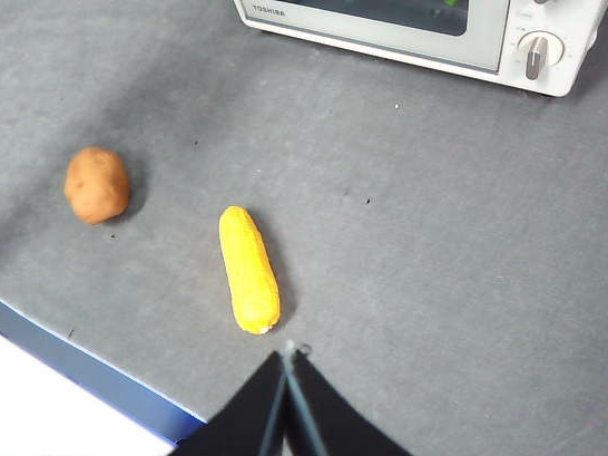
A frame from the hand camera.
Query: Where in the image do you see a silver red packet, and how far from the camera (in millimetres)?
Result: No silver red packet in this image
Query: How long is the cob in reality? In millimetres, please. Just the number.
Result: 132
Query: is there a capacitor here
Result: Nope
